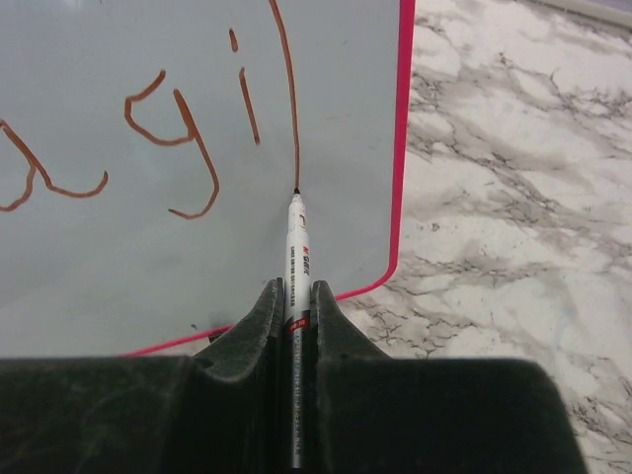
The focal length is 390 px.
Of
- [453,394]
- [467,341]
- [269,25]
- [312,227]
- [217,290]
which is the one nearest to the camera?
[453,394]

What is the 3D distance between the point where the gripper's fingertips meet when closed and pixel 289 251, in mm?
18

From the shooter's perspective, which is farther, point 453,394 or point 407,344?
point 407,344

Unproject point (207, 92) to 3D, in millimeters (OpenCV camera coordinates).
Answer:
(-41, -55, 143)

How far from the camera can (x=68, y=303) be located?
20.1 centimetres

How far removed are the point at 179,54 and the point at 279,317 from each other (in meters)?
0.095

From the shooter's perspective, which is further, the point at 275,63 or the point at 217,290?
the point at 217,290

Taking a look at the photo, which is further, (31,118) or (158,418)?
(31,118)

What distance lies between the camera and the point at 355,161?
18.5 centimetres

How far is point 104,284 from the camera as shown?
197 mm

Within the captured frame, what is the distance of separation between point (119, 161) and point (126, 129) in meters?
0.015

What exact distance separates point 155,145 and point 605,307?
1.072 ft

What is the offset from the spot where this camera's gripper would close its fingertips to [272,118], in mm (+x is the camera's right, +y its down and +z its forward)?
(-13, -69, 9)

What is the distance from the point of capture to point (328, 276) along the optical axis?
245mm

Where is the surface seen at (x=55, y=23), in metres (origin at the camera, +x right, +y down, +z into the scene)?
(-0.079, -0.065, 0.114)

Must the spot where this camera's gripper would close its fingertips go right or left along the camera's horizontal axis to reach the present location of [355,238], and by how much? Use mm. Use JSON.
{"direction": "right", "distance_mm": 27}

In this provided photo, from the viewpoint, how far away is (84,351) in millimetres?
245

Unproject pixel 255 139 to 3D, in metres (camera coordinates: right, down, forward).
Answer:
(-0.027, -0.042, 0.163)

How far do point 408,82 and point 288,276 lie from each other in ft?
0.304

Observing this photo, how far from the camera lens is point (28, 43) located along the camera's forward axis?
116 mm

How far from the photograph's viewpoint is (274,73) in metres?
0.144

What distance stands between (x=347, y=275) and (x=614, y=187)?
0.841ft

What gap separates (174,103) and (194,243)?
0.250 ft

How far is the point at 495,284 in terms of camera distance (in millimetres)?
298

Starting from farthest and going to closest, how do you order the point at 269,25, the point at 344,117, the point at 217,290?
the point at 217,290 > the point at 344,117 > the point at 269,25

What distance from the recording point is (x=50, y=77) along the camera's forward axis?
124mm

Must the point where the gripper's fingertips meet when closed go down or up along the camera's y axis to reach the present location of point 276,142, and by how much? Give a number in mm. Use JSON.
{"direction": "up", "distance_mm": 61}
